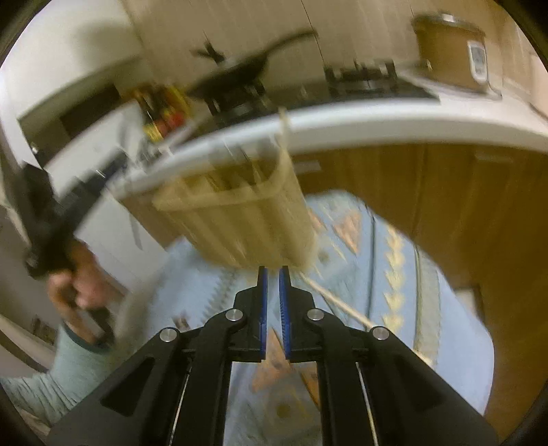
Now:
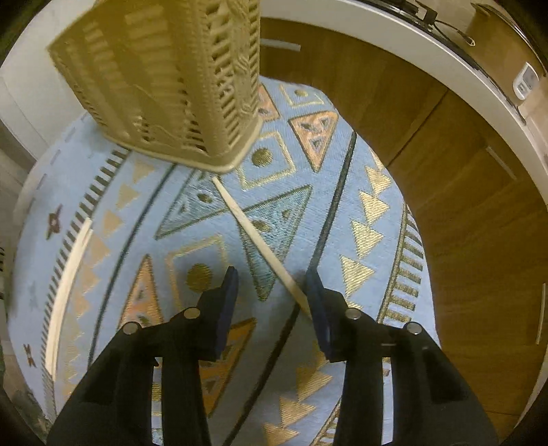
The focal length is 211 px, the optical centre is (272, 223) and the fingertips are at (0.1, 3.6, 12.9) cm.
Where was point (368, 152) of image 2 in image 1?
[384, 228]
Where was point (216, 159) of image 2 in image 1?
[299, 264]
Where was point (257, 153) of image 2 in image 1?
[321, 255]
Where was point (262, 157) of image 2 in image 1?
[324, 256]
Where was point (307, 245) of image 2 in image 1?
[363, 296]
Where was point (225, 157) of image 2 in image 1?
[304, 262]
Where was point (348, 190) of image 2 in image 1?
[378, 256]
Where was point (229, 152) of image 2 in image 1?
[306, 259]
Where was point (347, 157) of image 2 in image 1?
[372, 238]
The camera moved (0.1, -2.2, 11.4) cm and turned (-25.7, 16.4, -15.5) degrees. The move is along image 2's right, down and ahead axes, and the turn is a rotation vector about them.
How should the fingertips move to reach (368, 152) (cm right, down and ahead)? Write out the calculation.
Match in image 1: (384, 228)
Lens distortion: too large to triangulate
Depth ≈ 16.4 cm
Right of the camera ≈ 8.4 cm
Down from the camera ≈ -6.2 cm
From the fingertips = (right, down, depth) - fingertips = (8.4, -6.2, 16.4) - (0.1, 3.6, 12.9) = (8.3, -9.8, 3.5) cm
Would the fingertips close on that exact spot? no
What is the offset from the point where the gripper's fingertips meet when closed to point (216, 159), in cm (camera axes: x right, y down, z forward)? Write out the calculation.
Match in image 1: (299, 264)
Lens distortion: too large to triangulate
Depth ≈ 14.0 cm
Right of the camera ≈ -3.9 cm
Down from the camera ≈ -4.5 cm
From the fingertips = (right, down, depth) - fingertips = (-3.9, -4.5, 14.0) - (0.1, 3.6, 12.9) = (-4.0, -8.1, 1.1) cm
Would the fingertips close on that exact spot? no
